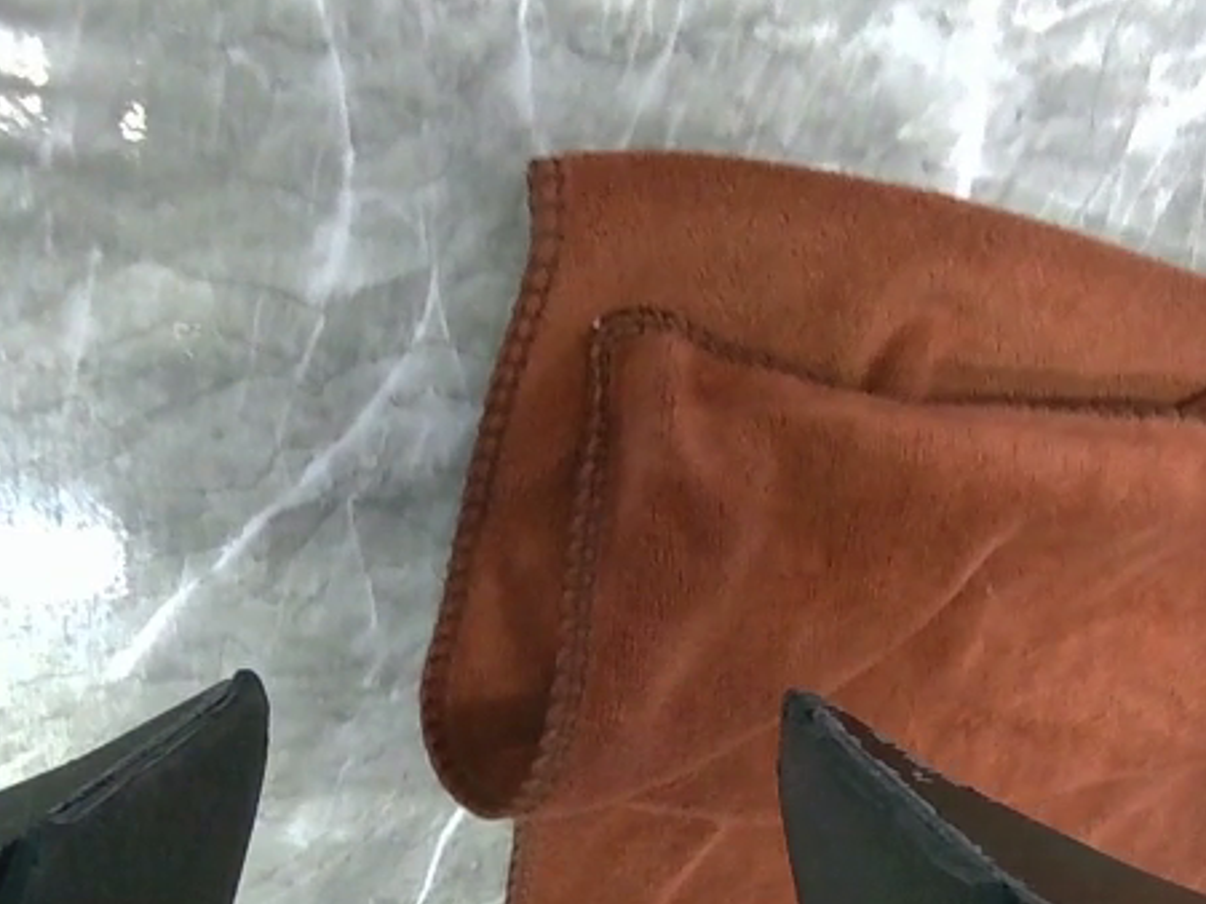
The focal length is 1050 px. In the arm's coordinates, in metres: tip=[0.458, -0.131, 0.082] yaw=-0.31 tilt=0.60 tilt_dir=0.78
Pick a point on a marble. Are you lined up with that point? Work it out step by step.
Marble: at (151, 365)
Spot straight below the gripper: (433, 562)
Error right in the image ≈ -0.049 m
Error up in the image ≈ 0.040 m
Image right, in the arm's axes = (cos(yaw), sin(yaw)) = (cos(-0.31), sin(-0.31)) = (0.952, -0.305)
Image up, in the arm's axes = (-sin(yaw), cos(yaw)) = (0.305, 0.952)
Move = error right × image right + error up × image up = -0.049 × (0.952, -0.305) + 0.040 × (0.305, 0.952) = (-0.034, 0.053) m
Goal = tip + move = (0.458, -0.131) + (-0.034, 0.053) = (0.424, -0.078) m
Length of the move = √((-0.034)² + 0.053²) = 0.063 m
Lined up (within 0.02 m)? 0.063 ≥ 0.02, so no
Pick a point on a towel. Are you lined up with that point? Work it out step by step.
Towel: at (982, 477)
Spot straight below the gripper: (433, 562)
Error right in the image ≈ 0.098 m
Error up in the image ≈ 0.020 m
Image right, in the arm's axes = (cos(yaw), sin(yaw)) = (cos(-0.31), sin(-0.31)) = (0.952, -0.305)
Image up, in the arm's axes = (-sin(yaw), cos(yaw)) = (0.305, 0.952)
Move = error right × image right + error up × image up = 0.098 × (0.952, -0.305) + 0.020 × (0.305, 0.952) = (0.099, -0.011) m
Goal = tip + move = (0.458, -0.131) + (0.099, -0.011) = (0.557, -0.142) m
Length of the move = √(0.099² + (-0.011)²) = 0.100 m
Lined up (within 0.02 m)? 0.100 ≥ 0.02, so no
